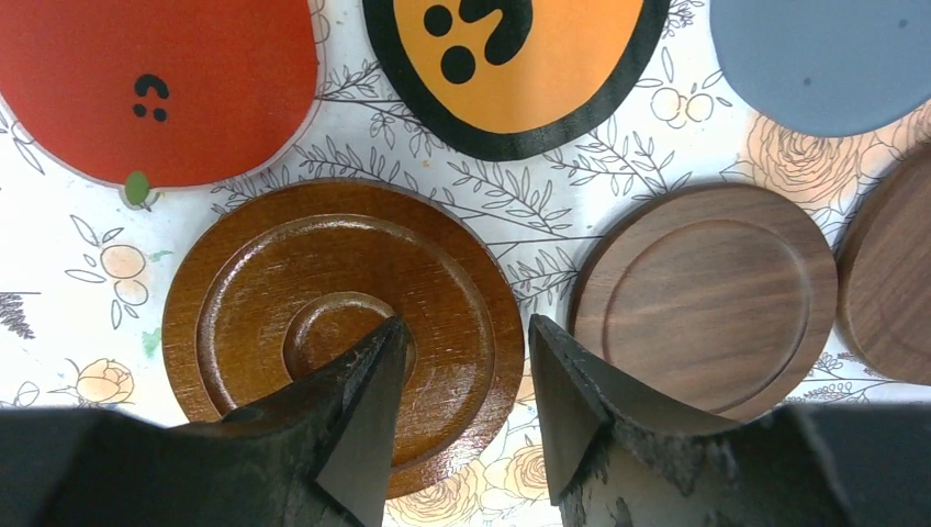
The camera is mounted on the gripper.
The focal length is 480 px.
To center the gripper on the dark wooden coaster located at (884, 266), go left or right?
Right

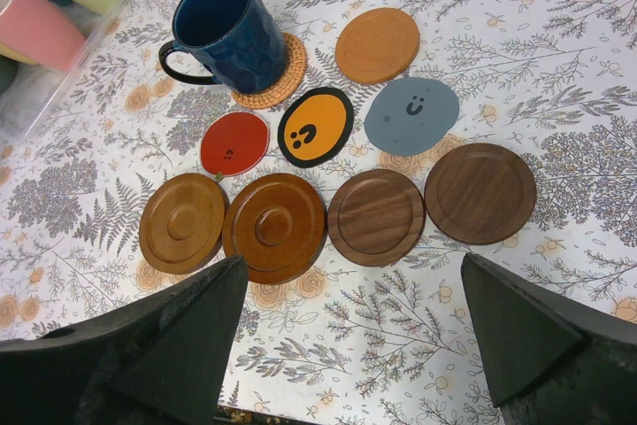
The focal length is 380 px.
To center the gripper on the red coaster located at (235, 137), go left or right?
Left

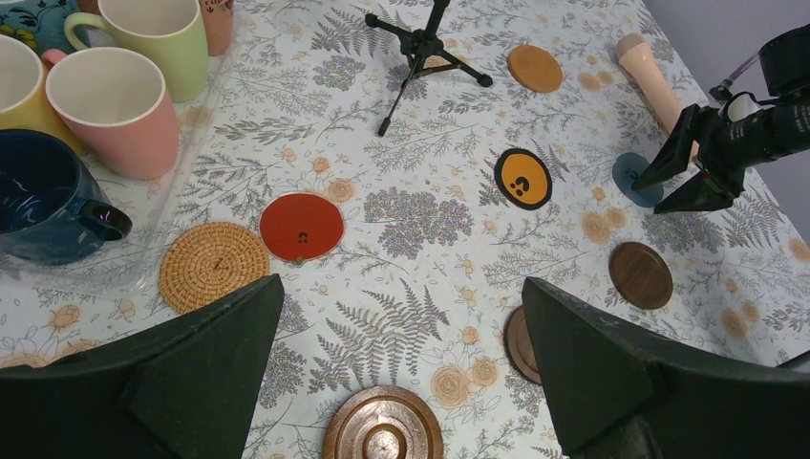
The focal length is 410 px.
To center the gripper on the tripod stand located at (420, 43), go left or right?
Right

